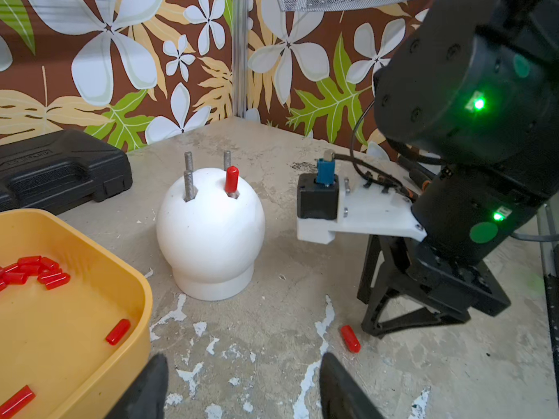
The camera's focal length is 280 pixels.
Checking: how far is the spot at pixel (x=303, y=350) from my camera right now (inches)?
10.4 in.

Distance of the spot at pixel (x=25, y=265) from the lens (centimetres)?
28.1 cm.

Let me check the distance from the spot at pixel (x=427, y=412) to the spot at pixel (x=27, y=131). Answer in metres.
0.666 m.

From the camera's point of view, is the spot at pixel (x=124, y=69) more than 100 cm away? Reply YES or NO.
NO.

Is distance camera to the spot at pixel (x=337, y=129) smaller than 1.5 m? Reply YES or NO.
YES.

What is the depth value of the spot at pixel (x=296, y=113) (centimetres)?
80.7 cm.

